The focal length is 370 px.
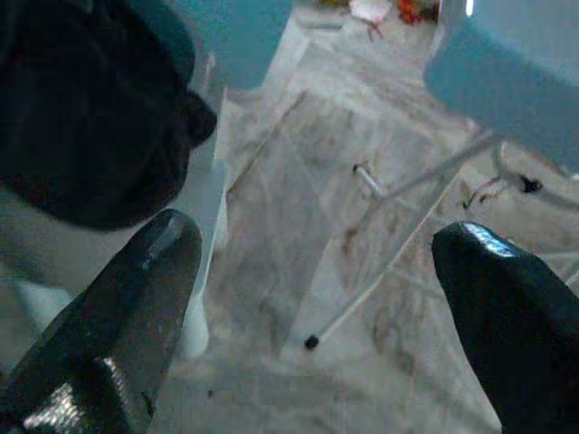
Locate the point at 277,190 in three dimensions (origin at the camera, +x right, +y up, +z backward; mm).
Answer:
(-38, 72, -1032)

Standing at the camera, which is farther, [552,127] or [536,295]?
[552,127]

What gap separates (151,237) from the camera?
0.247 ft

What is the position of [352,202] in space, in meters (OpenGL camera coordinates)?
(0.185, 0.040, -1.083)

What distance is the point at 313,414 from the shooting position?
75.6 cm

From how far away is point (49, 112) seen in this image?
226 millimetres

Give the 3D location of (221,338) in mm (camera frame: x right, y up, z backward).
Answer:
(-151, -268, -787)

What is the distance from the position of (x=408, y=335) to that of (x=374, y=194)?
0.428 metres

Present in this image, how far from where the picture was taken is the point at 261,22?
1.533 ft

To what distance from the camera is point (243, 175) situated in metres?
1.027

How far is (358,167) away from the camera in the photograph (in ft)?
3.691

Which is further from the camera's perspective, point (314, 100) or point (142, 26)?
point (314, 100)

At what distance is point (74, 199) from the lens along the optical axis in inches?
9.27

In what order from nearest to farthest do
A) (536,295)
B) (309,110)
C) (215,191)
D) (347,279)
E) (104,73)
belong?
(536,295) → (104,73) → (215,191) → (347,279) → (309,110)

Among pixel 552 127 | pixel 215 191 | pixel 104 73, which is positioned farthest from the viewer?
pixel 215 191

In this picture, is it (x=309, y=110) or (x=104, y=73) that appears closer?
(x=104, y=73)

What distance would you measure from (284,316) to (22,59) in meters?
0.728

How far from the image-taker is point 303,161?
111.5 cm

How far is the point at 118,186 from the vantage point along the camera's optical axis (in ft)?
0.818

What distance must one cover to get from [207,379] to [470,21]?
2.450ft

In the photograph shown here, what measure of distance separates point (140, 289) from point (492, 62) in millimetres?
211

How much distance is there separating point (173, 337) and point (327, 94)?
1.332m

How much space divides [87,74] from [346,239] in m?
0.830
